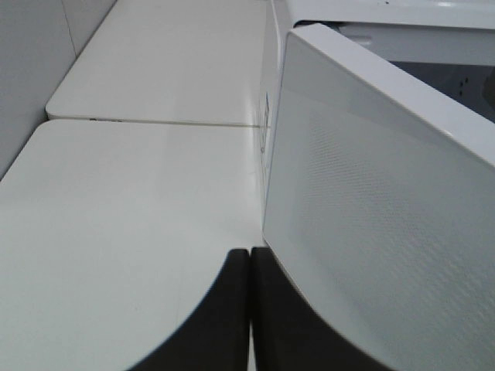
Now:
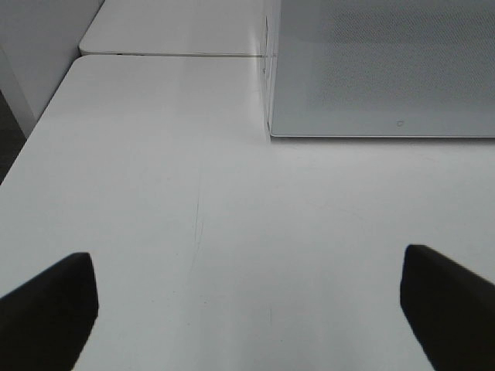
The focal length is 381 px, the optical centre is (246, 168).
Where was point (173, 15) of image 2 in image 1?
[159, 72]
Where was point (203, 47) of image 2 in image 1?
[191, 112]
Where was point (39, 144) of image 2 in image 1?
out of view
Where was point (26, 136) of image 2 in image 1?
out of view
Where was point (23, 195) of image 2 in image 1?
out of view
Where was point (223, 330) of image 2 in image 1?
out of view
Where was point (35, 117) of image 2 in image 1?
out of view
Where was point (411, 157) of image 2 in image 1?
hidden
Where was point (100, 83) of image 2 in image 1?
[65, 157]
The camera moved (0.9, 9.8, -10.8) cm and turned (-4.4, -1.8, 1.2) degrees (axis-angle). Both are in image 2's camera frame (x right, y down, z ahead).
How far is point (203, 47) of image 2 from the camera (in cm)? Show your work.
Same point in image 1: (191, 112)
Lens distortion: small
Corrected for the turn = (191, 112) rotated by (4.4, 1.8, -1.2) degrees = (201, 83)
Shift in y = 83 - 47 = 36 px
Pixels from centre = 83 - 168 = -85 px
Depth = (focal length × move down - pixels from centre × move ahead) / shift = (381 × 9.8 - (-85) × (-10.8)) / 36 = (3733.8 - 918) / 36 = 2815.8 / 36 = 78.2 cm
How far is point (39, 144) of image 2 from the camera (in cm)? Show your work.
Same point in image 1: out of view, so can't triangulate
Depth ≈ 57.0 cm
